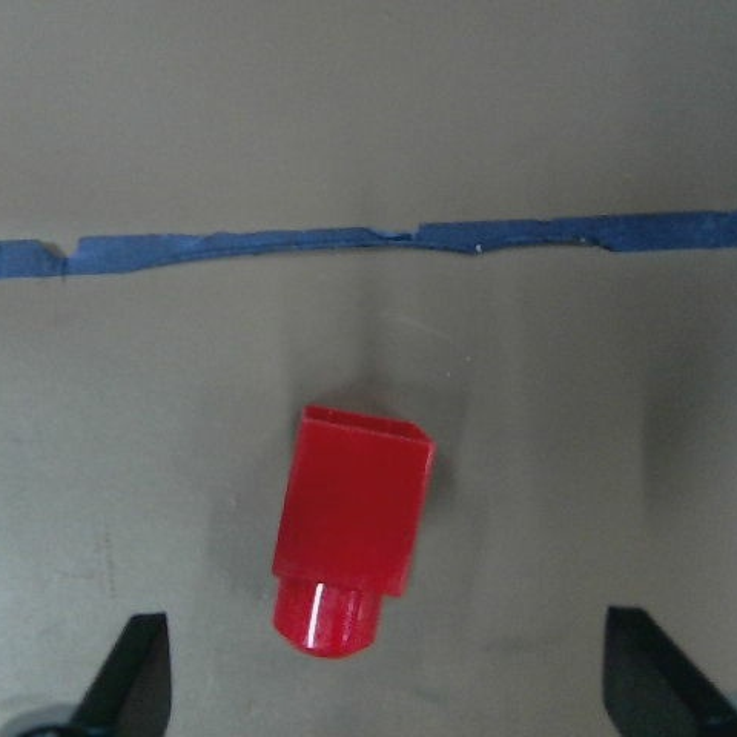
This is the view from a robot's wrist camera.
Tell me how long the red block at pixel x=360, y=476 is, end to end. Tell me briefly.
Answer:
Around 6.0 cm long.
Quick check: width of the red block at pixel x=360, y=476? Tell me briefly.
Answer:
My estimate is 3.0 cm.
